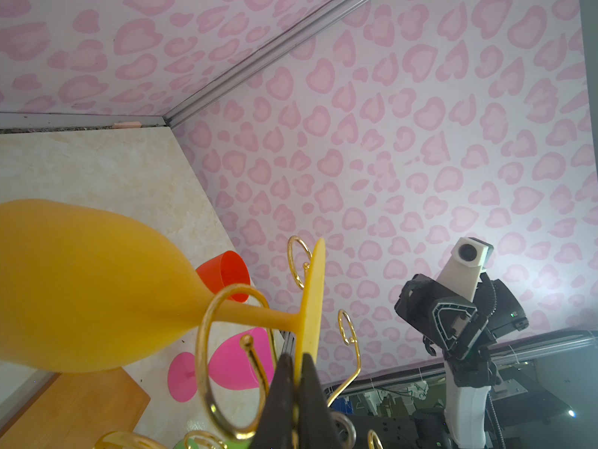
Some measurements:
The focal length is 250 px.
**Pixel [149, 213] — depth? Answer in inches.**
Roughly 19.8 inches from the viewpoint.

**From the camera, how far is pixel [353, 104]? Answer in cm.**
It's roughly 64.3 centimeters from the lens.

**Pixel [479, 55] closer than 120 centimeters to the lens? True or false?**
True

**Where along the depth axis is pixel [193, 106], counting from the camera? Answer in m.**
About 0.662 meters.

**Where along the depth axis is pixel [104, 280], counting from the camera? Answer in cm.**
Close to 11.0 centimeters.

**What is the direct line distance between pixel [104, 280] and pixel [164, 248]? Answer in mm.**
About 29 millimeters, straight-line.

